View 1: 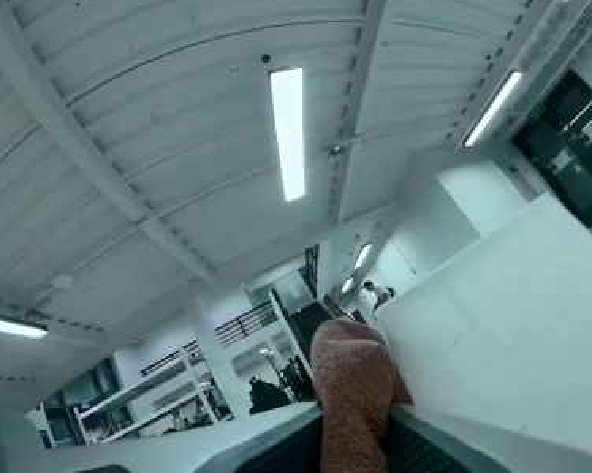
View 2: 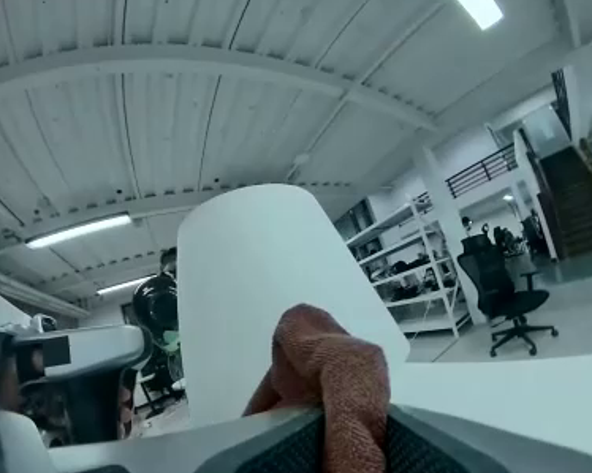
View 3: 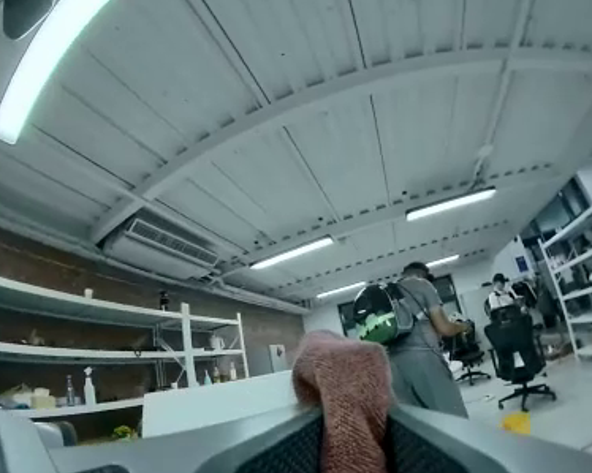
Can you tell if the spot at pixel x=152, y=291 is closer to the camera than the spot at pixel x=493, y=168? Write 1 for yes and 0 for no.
0
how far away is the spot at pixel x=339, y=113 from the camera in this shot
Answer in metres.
1.97 meters
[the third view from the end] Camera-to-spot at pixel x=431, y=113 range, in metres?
2.63 meters
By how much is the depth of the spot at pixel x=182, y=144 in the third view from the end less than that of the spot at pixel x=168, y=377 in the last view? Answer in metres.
0.90 meters
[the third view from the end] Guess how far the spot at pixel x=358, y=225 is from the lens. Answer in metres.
4.22 meters
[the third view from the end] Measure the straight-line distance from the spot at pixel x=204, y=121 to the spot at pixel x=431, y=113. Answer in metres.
2.56 meters
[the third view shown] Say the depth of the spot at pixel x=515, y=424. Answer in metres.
0.86 meters
